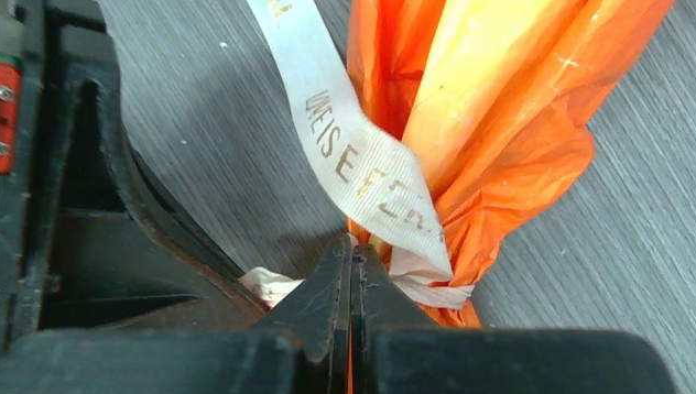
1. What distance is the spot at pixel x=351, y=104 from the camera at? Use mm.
roughly 173 millimeters
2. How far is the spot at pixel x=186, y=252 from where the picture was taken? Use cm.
roughly 13.7 centimeters
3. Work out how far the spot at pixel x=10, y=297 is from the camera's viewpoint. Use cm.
roughly 9.7 centimeters
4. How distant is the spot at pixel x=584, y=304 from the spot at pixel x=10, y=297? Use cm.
roughly 19.9 centimeters
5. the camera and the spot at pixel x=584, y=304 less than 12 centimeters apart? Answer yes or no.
no
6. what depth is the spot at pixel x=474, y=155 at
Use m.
roughly 0.158 meters
